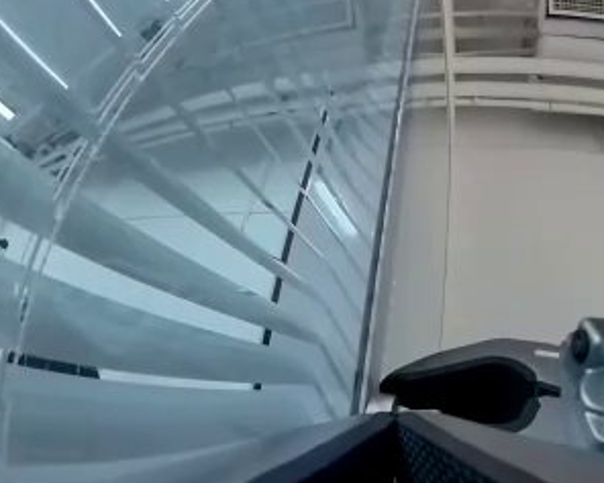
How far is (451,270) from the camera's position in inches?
56.05

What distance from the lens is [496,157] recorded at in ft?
5.25

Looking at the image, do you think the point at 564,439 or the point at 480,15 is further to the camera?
the point at 480,15

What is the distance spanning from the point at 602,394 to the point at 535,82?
1898mm

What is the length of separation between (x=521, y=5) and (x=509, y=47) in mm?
318

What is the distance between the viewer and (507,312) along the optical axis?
124.3cm

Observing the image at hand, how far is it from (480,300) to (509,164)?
0.90 metres

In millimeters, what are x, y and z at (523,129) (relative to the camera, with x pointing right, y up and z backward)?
(1419, 775, -1624)

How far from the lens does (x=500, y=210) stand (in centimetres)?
145.4

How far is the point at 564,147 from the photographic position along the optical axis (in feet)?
4.83

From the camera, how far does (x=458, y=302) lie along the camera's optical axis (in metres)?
1.34

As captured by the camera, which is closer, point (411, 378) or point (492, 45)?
point (411, 378)

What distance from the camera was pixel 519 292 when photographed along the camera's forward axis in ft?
4.12

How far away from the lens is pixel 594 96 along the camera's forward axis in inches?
45.34

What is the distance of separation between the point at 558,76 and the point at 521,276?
117.1 cm

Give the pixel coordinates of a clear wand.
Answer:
(11, 337)

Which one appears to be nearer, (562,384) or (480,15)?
(562,384)

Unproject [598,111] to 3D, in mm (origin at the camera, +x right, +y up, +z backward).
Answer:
(1680, 814, -1194)
